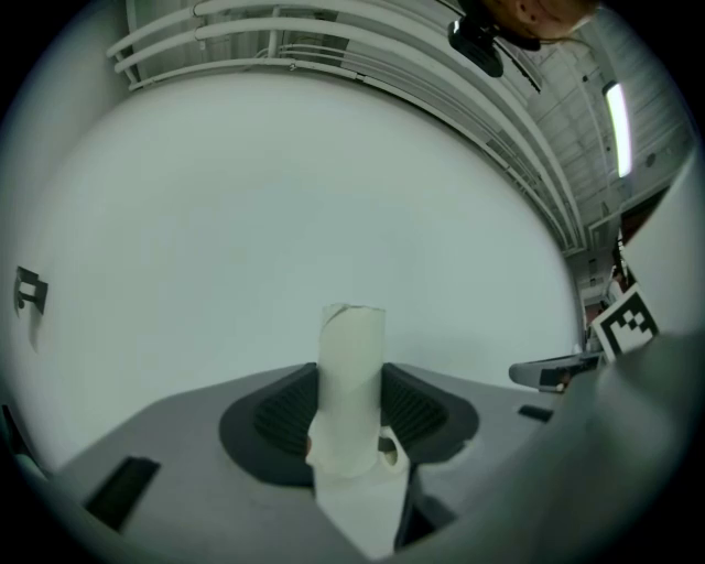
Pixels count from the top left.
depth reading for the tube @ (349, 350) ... 4.0 inches
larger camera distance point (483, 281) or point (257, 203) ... point (483, 281)
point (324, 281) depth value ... 11.1 inches
